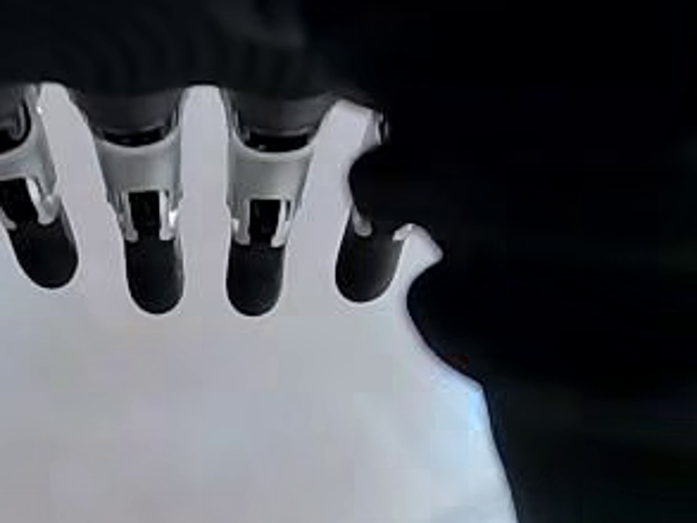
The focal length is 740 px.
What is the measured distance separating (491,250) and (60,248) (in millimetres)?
144

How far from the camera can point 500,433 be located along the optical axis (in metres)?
0.067

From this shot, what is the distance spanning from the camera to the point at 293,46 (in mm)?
72

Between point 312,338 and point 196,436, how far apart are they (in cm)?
11.6

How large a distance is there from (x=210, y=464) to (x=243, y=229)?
39.1 centimetres

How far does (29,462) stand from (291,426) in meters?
0.197

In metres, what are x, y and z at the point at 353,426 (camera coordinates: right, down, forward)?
(0.005, 0.126, 0.563)

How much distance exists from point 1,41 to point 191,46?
0.77 inches

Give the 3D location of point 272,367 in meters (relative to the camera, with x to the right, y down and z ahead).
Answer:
(-0.057, 0.080, 0.556)

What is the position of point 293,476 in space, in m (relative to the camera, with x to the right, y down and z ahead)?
(-0.040, 0.162, 0.543)

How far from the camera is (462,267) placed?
62 mm

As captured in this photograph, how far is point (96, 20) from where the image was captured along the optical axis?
0.230 feet

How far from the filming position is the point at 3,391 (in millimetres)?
498

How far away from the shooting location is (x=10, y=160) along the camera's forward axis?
0.140m

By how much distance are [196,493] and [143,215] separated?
1.269 feet

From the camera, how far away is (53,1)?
0.224 ft

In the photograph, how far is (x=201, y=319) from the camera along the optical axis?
548 mm

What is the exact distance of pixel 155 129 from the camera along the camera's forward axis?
147 millimetres
